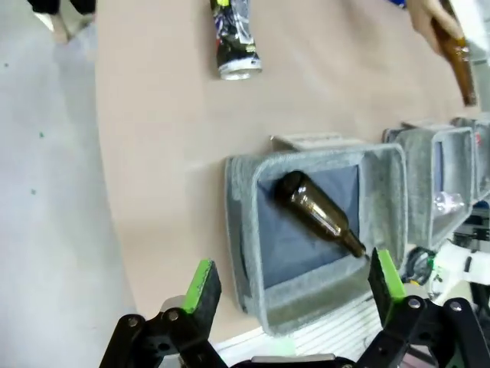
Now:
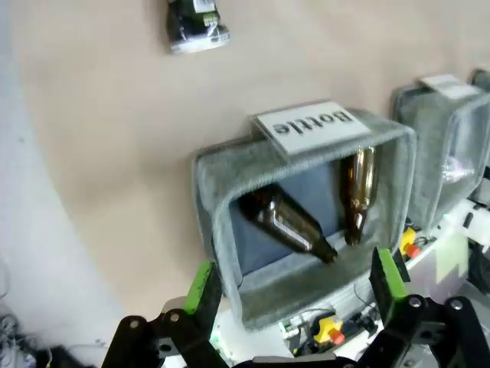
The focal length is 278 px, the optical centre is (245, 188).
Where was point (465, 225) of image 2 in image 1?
[466, 270]
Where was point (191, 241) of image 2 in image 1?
[217, 241]
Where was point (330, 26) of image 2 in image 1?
[328, 75]
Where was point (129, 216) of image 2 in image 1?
[165, 205]
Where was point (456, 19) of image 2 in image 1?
[430, 75]
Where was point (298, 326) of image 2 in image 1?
out of view
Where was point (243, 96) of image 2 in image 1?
[267, 119]
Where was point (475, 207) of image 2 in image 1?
[473, 251]
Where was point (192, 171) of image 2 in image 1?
[225, 171]
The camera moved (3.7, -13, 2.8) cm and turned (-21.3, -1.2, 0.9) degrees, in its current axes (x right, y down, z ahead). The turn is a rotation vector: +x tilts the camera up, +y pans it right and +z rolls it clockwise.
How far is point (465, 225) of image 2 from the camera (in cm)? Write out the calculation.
Same point in image 1: (466, 270)
Lens distortion: too large to triangulate
Depth by eye ≈ 71.8 cm
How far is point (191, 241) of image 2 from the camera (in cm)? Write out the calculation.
Same point in image 1: (217, 241)
Lens distortion: small
Without the rotation = (217, 241) rotated by (21.3, 1.2, -0.9) degrees = (223, 137)
Parallax in y = 137 - 241 = -104 px
Pixels from centre = 137 - 188 = -51 px
Depth = (focal length * move down - pixels from centre * move ahead) / parallax = (278 * (-13) - (-51) * 2.8) / (-104) = (-3614 - (-142.8)) / (-104) = -3471.2 / (-104) = 33.4 cm
